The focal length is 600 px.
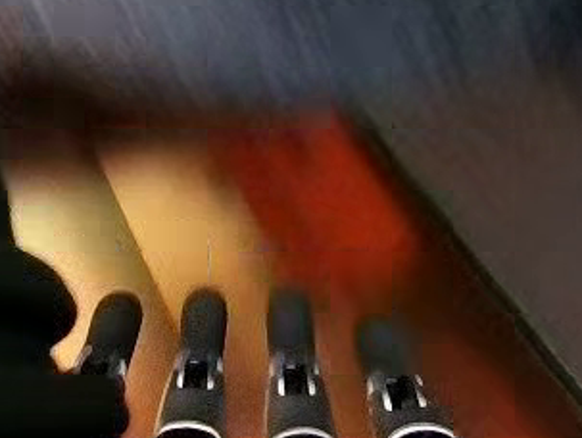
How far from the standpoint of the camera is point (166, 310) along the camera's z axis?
26.51 inches

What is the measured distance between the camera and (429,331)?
2.608 ft

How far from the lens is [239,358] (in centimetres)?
67.9

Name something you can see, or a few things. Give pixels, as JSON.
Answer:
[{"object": "reddish-brown floor", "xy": [289, 202]}]

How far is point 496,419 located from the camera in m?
0.761
